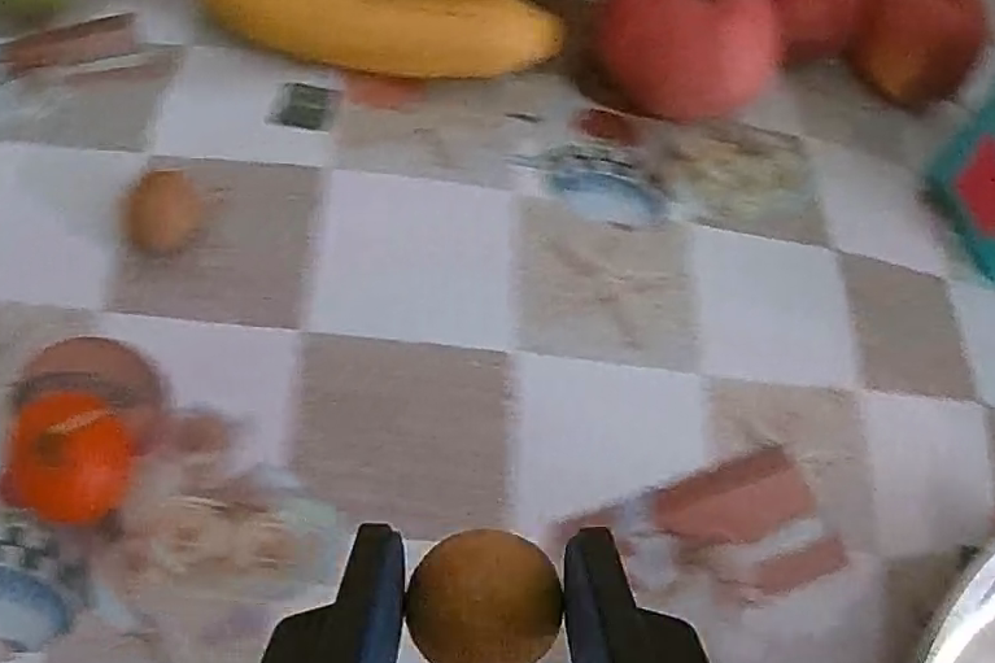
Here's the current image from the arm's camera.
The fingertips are 9.8 cm off the work surface.
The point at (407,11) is 2.9 cm above the work surface.
